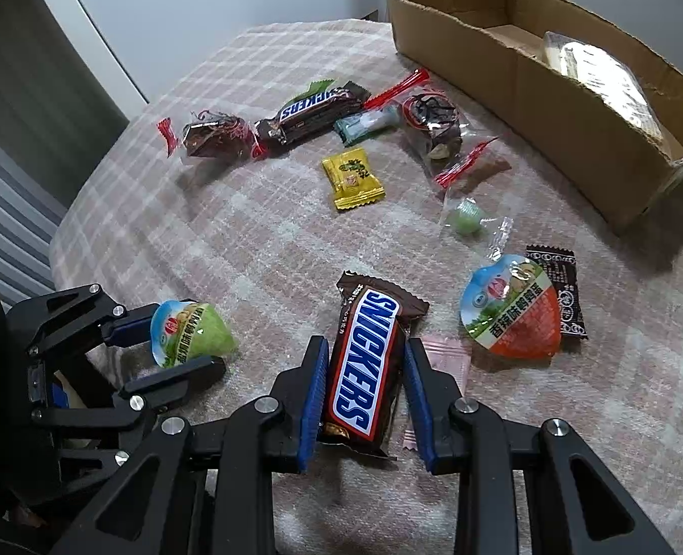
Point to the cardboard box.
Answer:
(587, 136)

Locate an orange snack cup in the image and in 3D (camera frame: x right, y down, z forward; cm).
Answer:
(514, 309), at (6.7, 1.3, 10.7)

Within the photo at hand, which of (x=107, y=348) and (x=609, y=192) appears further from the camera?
(x=107, y=348)

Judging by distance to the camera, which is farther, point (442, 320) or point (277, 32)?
point (277, 32)

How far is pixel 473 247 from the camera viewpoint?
14.2 cm

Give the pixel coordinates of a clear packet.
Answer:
(607, 75)

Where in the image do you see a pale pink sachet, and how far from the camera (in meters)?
[448,357], 0.122 meters

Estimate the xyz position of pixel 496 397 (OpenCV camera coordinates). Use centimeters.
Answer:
(6.4, 5.1, 11.2)

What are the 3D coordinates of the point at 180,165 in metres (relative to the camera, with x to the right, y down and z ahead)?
(-0.141, -0.095, 0.230)

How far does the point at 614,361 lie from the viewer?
10.0cm

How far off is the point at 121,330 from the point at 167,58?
426 mm

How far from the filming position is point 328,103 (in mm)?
190

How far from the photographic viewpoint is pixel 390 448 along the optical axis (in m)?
0.114

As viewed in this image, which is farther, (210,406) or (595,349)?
(210,406)

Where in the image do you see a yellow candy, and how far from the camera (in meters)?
(352, 179), 0.168 meters

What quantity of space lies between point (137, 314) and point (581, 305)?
227 mm

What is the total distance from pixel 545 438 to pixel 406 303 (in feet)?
0.258

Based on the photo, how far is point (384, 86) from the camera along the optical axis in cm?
21.3

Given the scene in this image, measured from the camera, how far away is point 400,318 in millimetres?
120

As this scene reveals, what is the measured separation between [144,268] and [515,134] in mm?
270

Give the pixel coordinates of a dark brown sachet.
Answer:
(559,292)

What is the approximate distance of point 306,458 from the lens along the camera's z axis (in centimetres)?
7.0

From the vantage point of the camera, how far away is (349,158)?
18.0cm
